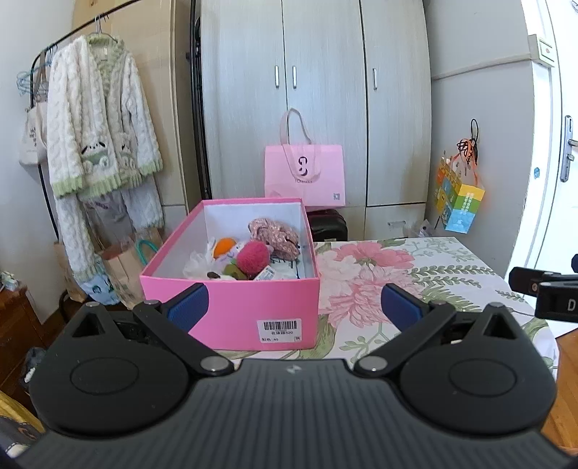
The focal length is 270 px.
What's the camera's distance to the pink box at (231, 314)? 28.6cm
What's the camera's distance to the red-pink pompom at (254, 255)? 41.1cm
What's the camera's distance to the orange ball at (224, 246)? 50.8cm
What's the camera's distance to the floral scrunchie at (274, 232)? 46.9cm
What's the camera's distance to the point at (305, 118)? 108.6cm
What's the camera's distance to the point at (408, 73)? 103.4cm
